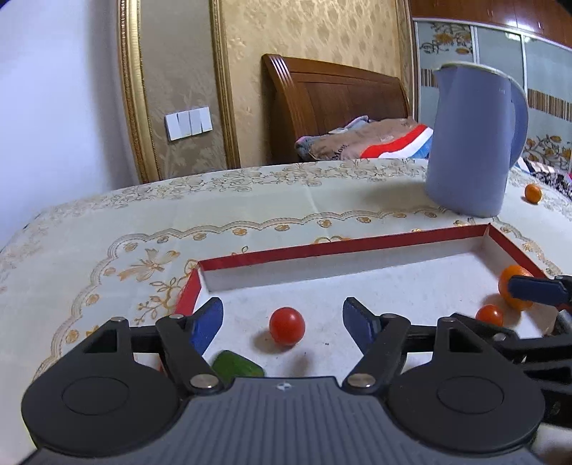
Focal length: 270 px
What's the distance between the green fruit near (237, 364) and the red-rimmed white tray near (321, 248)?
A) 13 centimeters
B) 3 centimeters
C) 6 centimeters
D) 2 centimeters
A)
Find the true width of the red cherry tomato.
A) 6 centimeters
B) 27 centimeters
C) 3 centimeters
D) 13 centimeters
C)
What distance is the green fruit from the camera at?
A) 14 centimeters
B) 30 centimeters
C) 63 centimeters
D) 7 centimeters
A)
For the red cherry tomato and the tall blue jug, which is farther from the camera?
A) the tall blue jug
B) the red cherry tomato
A)
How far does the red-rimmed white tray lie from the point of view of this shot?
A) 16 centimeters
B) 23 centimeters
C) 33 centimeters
B)
